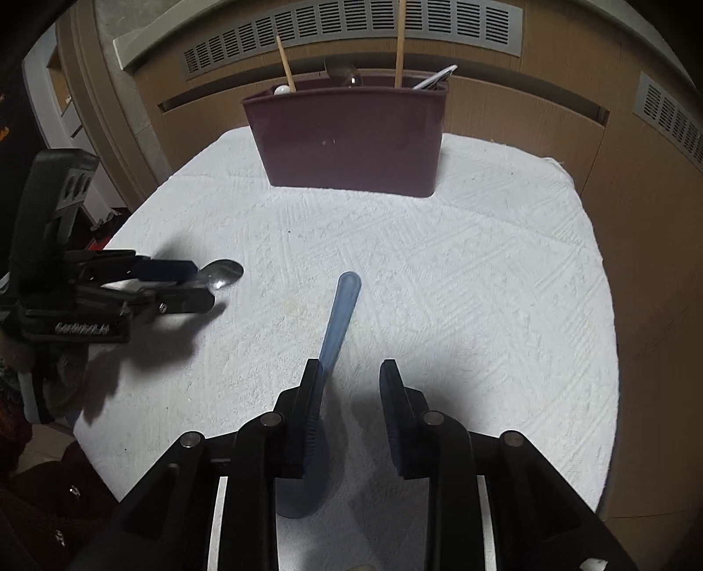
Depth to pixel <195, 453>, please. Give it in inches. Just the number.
2.3
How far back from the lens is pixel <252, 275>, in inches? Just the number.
7.9
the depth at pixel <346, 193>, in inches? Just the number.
9.8
